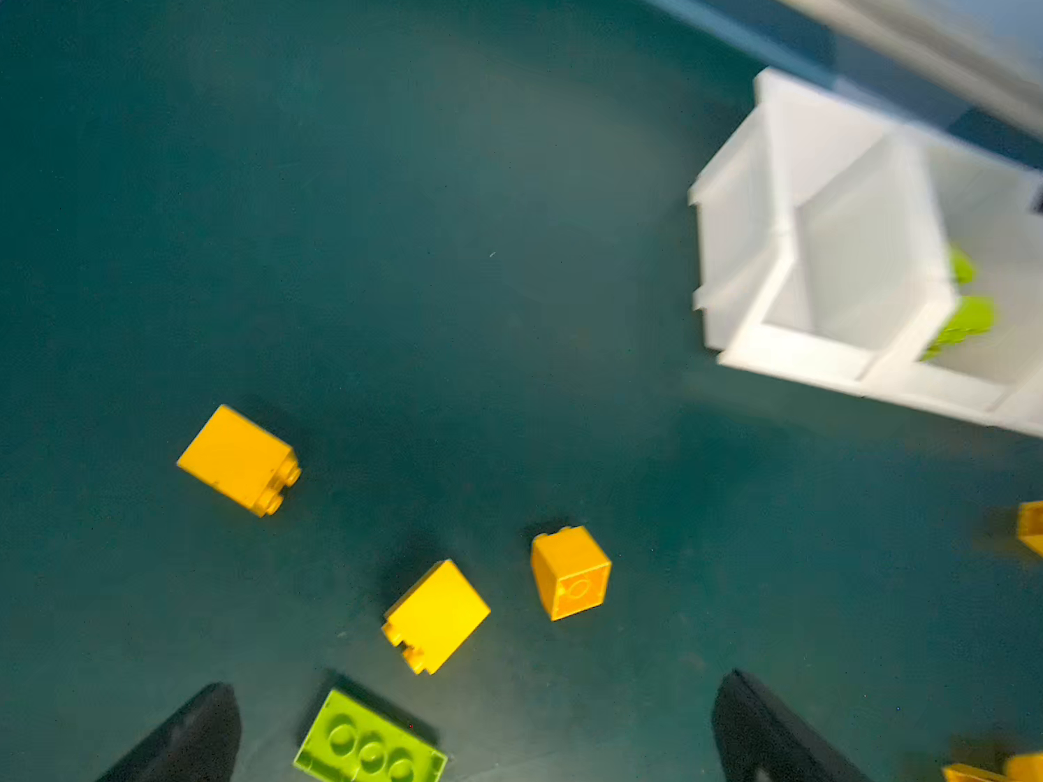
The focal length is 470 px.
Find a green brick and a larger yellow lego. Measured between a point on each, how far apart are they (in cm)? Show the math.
Green brick: at (361, 752), depth ≈ 21.3 cm
Larger yellow lego: at (435, 616), depth ≈ 21.8 cm
Gap in the image plane ≈ 6.5 cm
Depth gap = 21.8 - 21.3 = 0.5 cm
Total distance = sqrt(gap in the image plane^2 + depth gap^2) = sqrt(6.5^2 + 0.5^2) = 6.5 cm
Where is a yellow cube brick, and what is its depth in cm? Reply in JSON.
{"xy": [235, 455], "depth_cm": 21.5}
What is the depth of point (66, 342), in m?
0.239
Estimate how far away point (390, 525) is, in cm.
25.3
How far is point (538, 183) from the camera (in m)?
0.339
